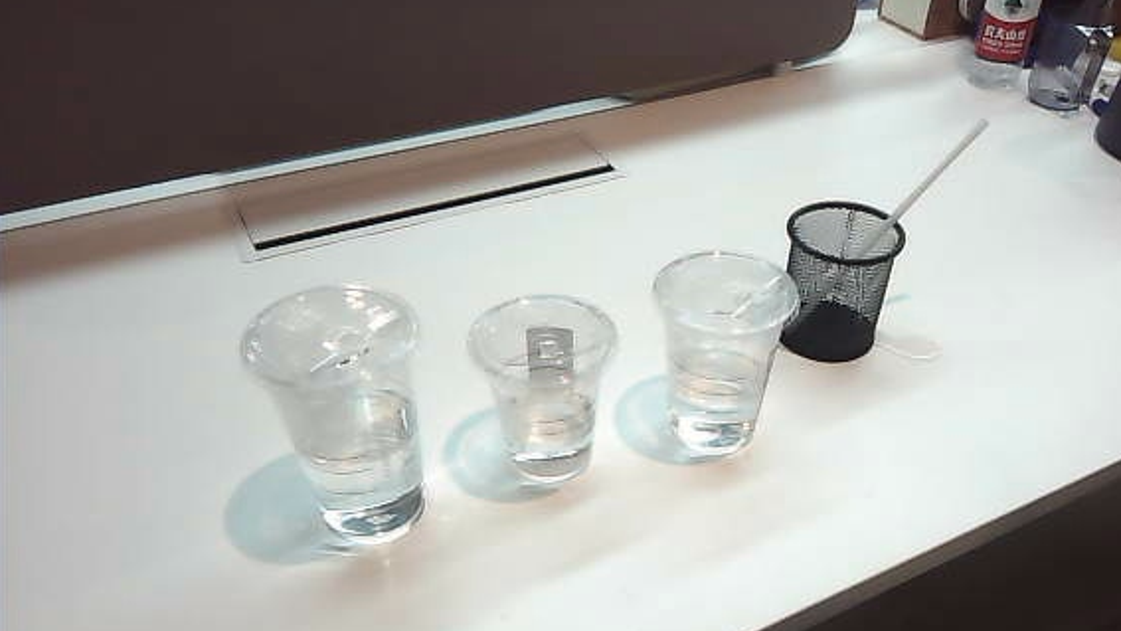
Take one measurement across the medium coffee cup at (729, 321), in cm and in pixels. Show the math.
Physical span ~ 14.2 cm
Edges: (719, 249), (746, 445)
Apparent span = sqrt((746 - 719)**2 + (445 - 249)**2) = 198 px
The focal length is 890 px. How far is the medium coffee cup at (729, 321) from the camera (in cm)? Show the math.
Distance from the camera = focal length * physical span / apparent span = 890 * 14.2 / 198 = 63.8 cm
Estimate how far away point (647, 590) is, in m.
0.563
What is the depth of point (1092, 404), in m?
0.708
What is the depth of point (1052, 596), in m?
1.393
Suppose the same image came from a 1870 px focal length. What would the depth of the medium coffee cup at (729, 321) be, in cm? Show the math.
Distance from the camera = focal length * physical span / apparent span = 1870 * 14.2 / 198 = 134.1 cm
